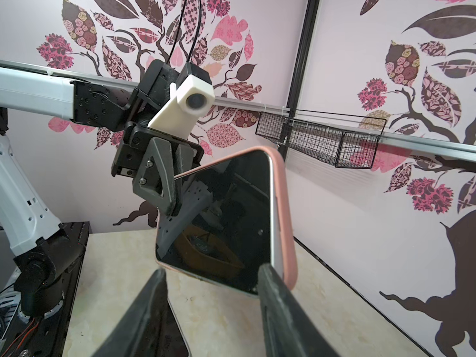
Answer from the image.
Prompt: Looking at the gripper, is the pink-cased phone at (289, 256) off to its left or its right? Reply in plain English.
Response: Relative to the gripper, the pink-cased phone at (289, 256) is on the right.

